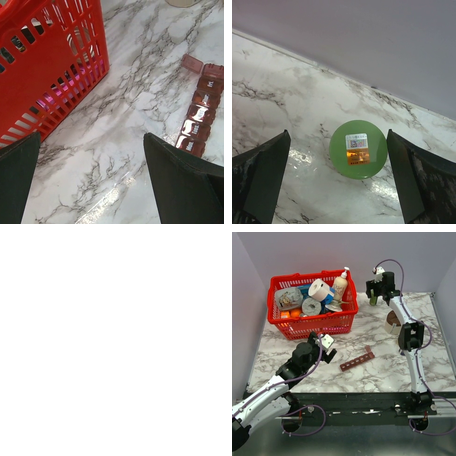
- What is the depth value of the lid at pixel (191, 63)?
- 33.4 cm.
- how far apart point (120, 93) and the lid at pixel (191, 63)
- 14.0 cm.
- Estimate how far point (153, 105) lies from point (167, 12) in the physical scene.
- 24.4 cm.
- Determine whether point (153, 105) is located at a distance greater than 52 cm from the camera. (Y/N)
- N.
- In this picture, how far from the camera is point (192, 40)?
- 39.1 cm.
